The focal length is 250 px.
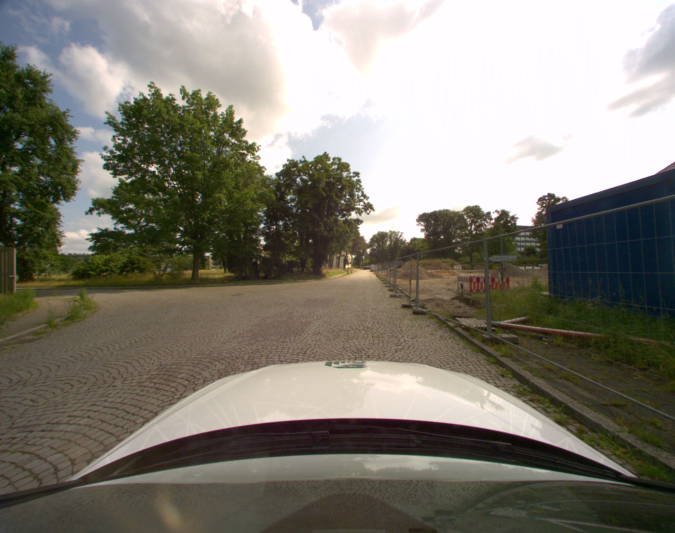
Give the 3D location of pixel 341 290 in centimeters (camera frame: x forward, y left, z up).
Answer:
(1563, 6, -158)

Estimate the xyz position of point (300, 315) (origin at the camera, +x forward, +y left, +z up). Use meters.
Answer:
(7.72, 1.27, -1.53)

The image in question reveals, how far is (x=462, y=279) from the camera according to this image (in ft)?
52.5

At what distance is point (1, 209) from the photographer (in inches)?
1121

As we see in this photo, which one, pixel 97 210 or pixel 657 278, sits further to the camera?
pixel 97 210

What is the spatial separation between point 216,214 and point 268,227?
8.45 metres

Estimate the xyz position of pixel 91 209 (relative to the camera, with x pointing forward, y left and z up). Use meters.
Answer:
(39.82, 39.52, 8.68)

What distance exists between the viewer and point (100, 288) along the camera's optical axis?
78.5 feet

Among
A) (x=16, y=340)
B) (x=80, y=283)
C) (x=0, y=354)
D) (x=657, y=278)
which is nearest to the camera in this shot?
(x=657, y=278)

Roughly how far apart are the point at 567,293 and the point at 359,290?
10.4m

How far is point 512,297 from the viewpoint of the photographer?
7.30 m

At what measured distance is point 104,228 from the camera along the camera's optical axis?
4212 cm

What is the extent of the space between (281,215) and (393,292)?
23381 mm

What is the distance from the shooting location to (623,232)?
2373mm

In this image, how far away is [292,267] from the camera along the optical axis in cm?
3505

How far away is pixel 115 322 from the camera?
7957 mm

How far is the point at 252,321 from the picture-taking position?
23.3 feet

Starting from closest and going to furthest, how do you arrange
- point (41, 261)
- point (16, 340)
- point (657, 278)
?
point (657, 278) → point (16, 340) → point (41, 261)

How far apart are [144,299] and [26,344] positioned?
878 cm

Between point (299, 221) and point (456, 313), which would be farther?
point (299, 221)

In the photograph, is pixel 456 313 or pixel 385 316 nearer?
pixel 456 313

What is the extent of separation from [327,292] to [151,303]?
884cm

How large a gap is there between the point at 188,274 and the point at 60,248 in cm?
1590
